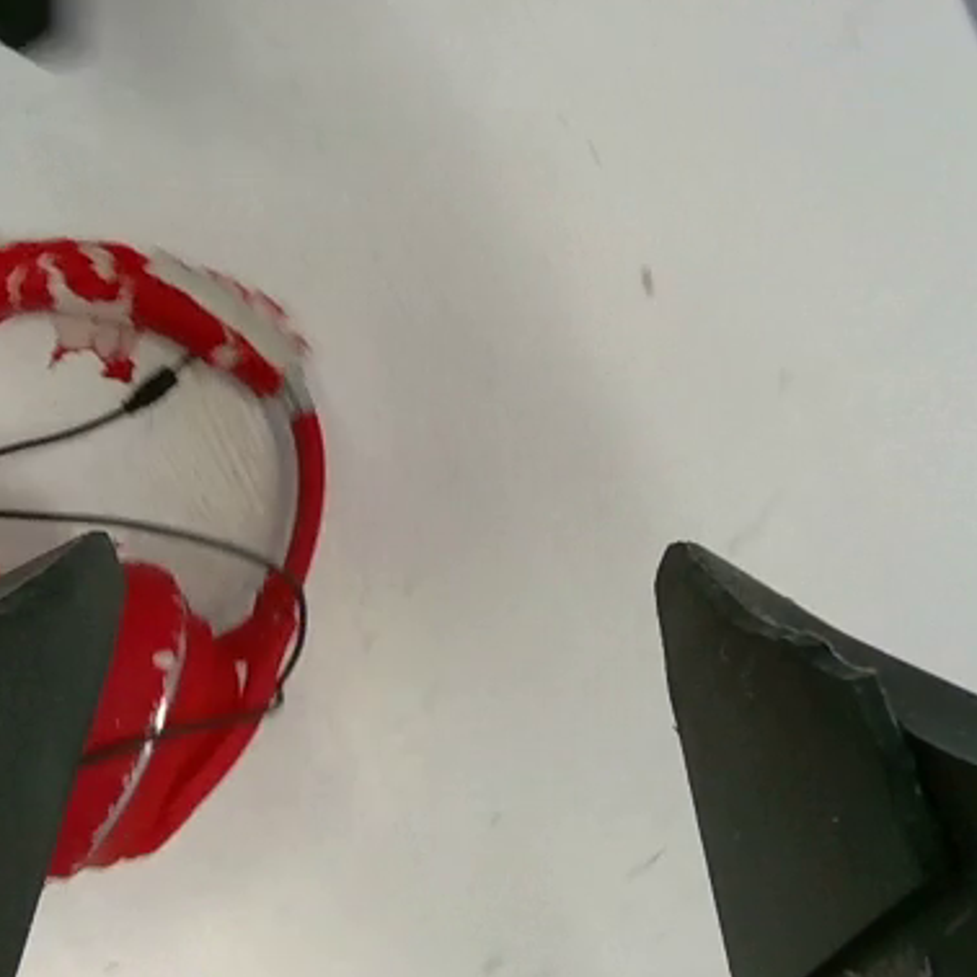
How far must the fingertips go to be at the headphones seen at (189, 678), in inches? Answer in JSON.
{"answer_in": 6}
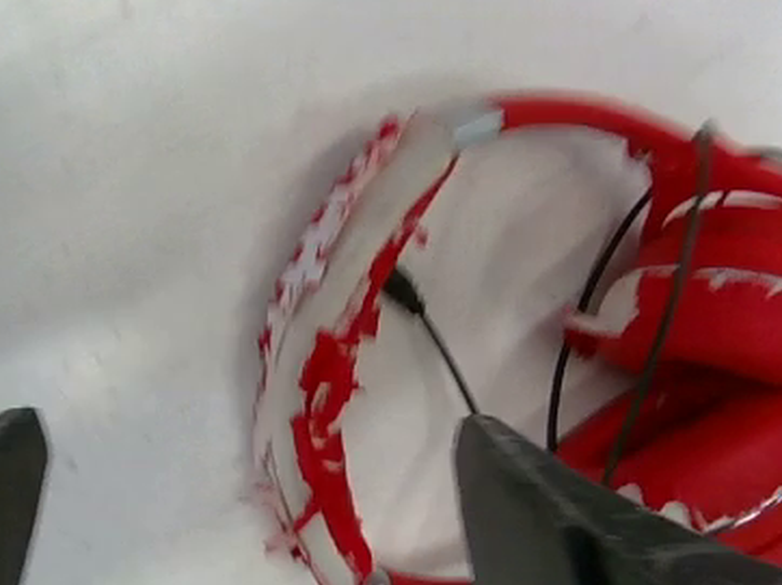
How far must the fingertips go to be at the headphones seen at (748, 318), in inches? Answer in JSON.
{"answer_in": 6}
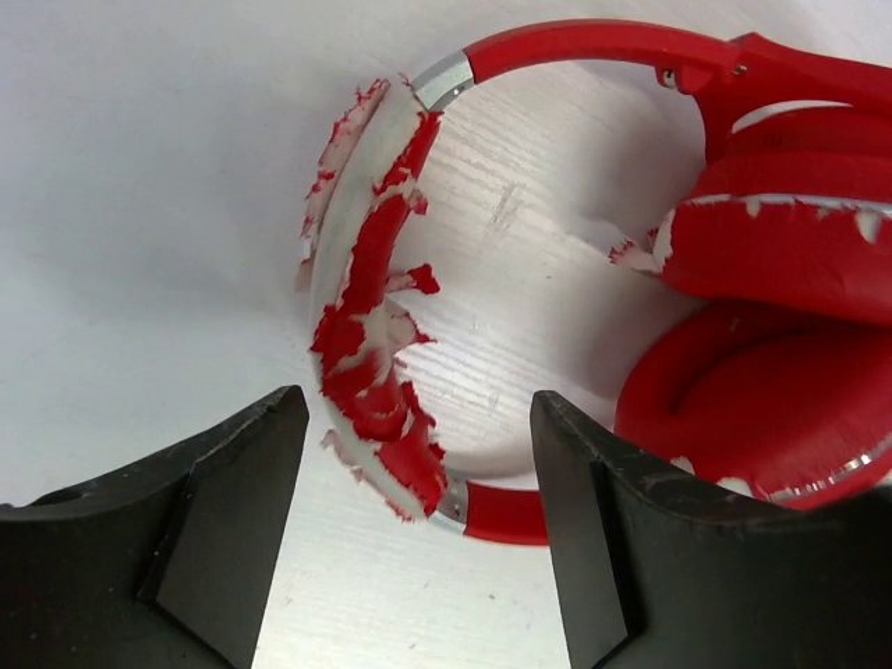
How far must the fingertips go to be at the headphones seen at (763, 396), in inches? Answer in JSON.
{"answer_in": 4}
